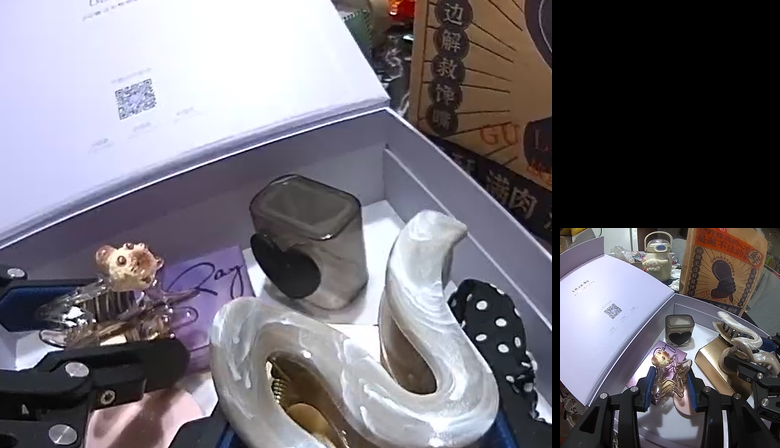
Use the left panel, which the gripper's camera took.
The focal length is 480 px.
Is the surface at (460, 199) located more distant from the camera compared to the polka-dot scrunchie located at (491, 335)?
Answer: Yes
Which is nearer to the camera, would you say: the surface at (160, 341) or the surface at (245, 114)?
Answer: The surface at (160, 341)
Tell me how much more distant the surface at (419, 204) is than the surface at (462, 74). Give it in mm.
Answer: 36 mm
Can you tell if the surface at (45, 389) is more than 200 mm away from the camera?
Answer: No
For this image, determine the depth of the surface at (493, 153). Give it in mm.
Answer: 179 mm
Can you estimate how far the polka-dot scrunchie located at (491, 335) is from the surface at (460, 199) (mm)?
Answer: 65 mm
